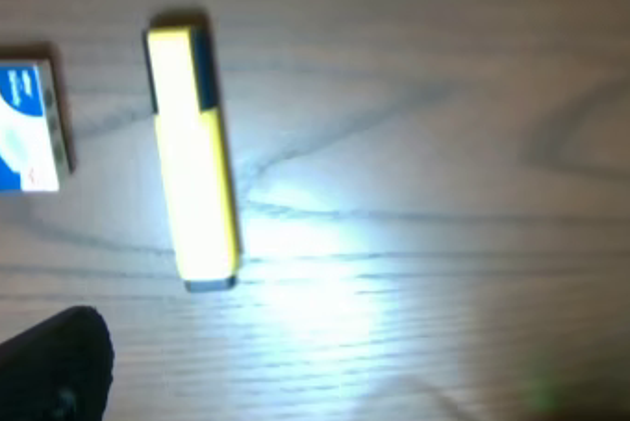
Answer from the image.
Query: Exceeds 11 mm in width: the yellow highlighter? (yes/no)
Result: Yes.
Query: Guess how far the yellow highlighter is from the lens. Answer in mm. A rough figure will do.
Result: 239 mm.
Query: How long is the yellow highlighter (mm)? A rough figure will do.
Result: 113 mm.
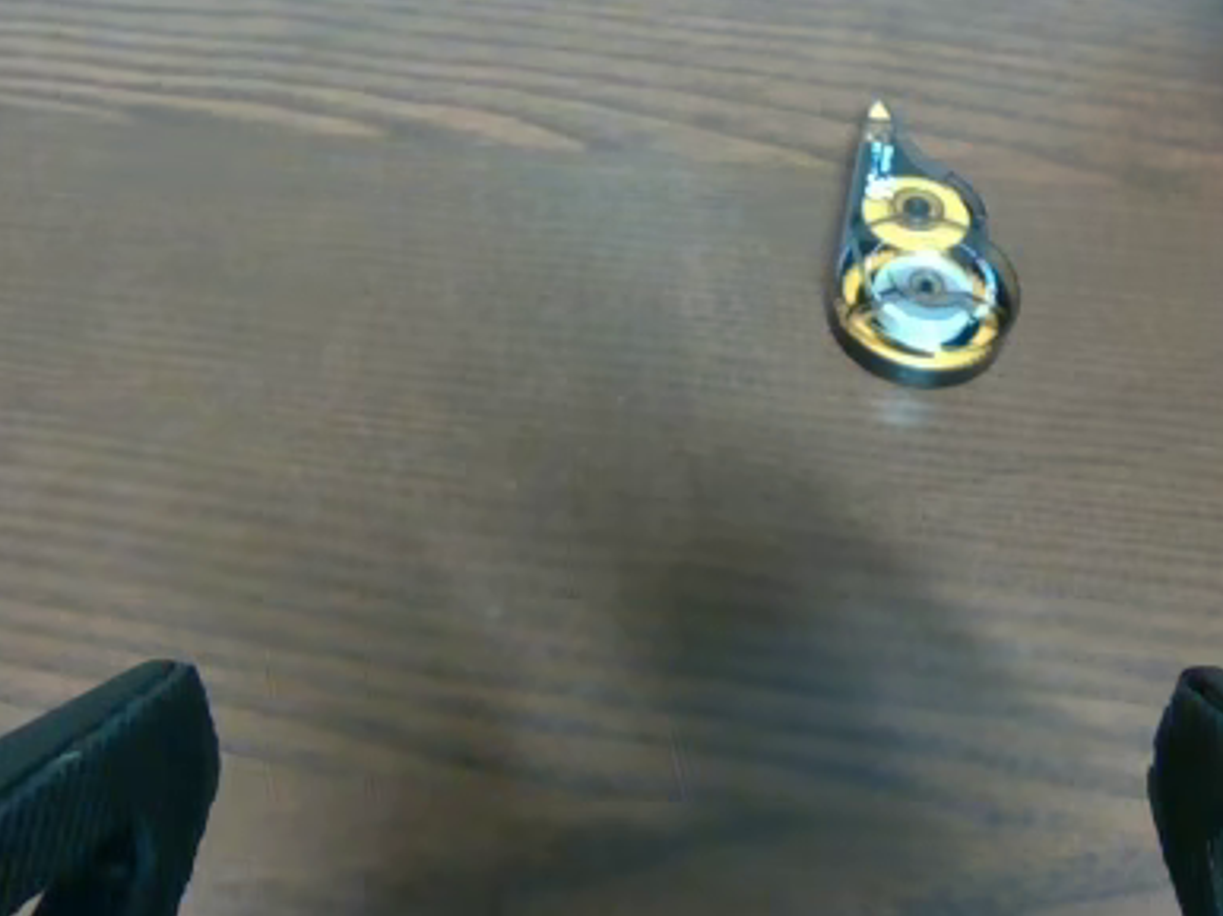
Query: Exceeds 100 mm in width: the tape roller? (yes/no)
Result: No.
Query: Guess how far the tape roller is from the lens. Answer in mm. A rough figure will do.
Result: 258 mm.
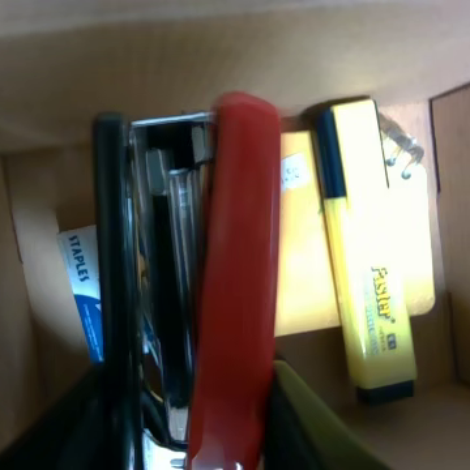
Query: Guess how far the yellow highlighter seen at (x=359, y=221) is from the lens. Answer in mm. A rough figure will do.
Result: 156 mm.
